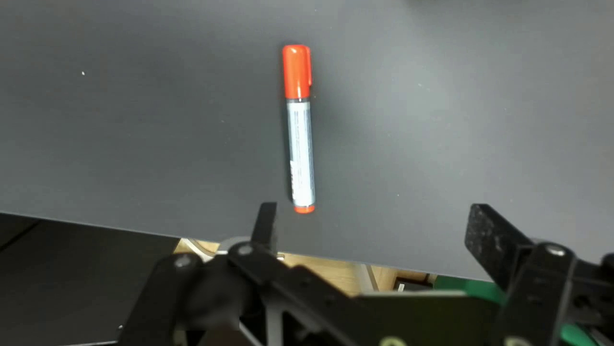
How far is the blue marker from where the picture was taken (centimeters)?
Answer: Not found
